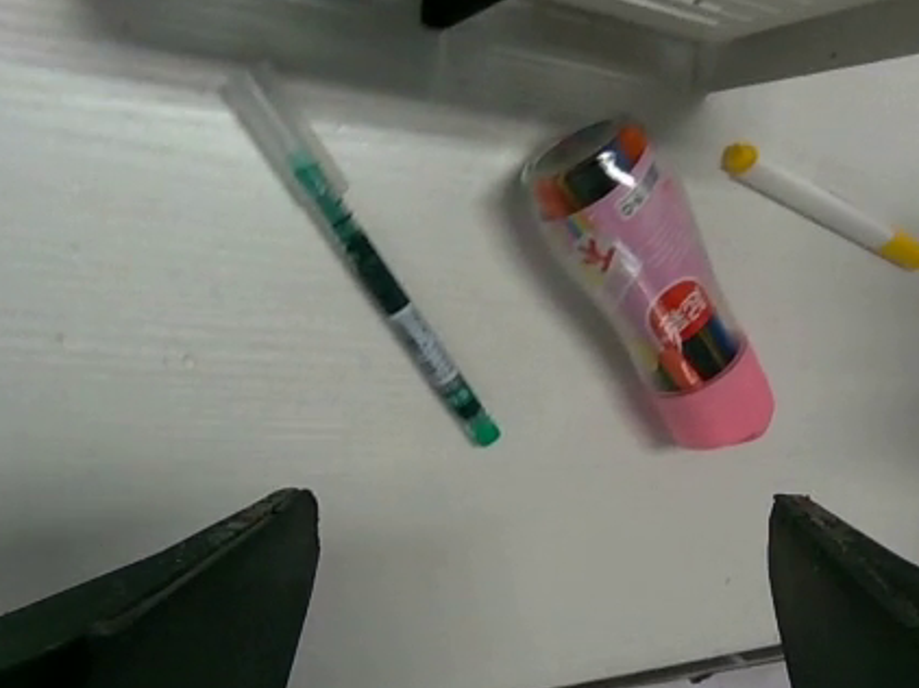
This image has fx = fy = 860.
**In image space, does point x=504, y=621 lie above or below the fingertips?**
Below.

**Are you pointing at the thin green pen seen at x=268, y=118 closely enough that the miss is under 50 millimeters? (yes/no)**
No.

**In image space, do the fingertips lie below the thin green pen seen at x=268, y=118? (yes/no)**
Yes.

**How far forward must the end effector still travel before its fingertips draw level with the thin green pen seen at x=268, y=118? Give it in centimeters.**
14.6

